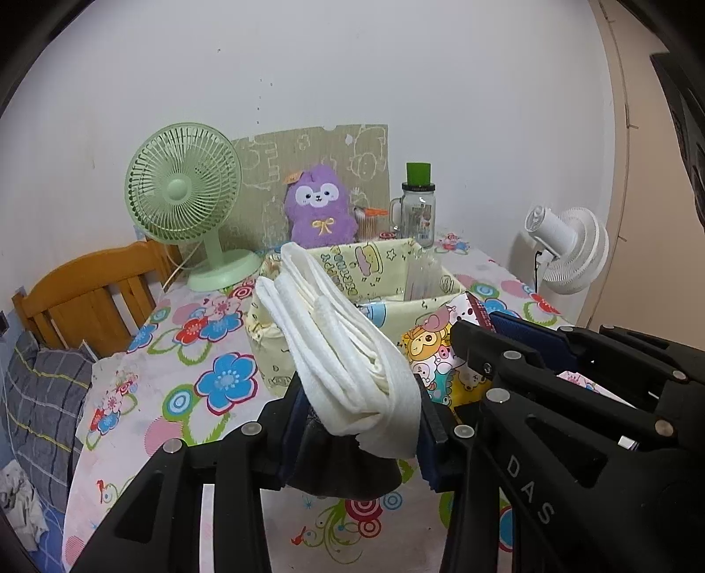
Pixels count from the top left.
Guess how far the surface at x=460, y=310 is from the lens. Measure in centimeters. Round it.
approximately 14cm
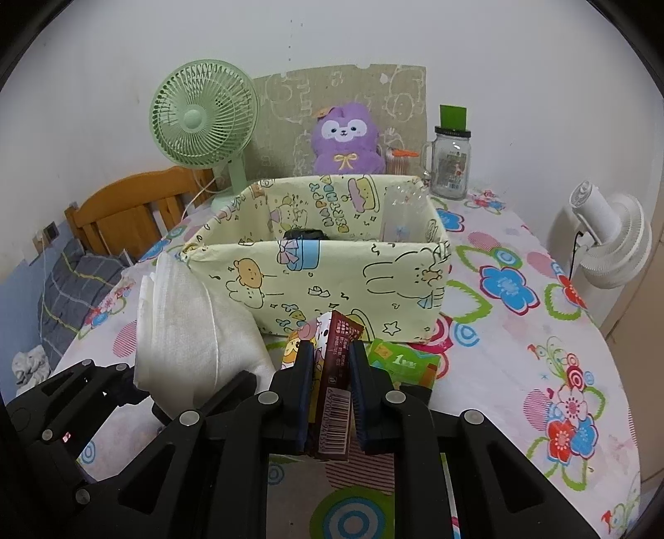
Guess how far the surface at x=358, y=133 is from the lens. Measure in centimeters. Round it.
approximately 44cm
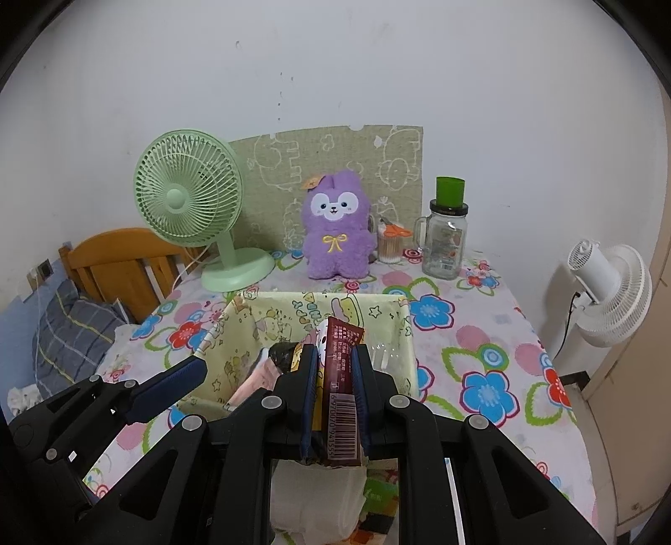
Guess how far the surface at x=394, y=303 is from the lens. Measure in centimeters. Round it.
approximately 27cm
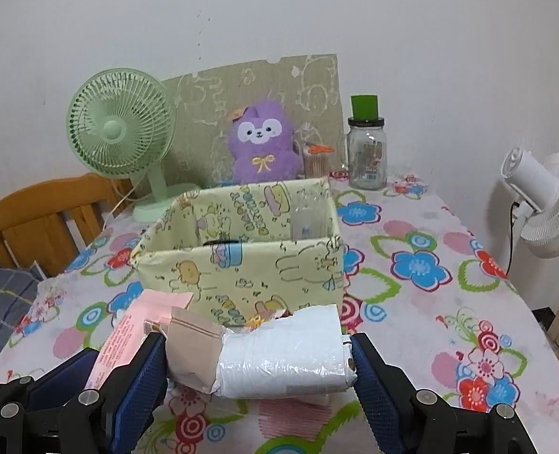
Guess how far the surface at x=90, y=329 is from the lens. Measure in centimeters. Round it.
approximately 30cm
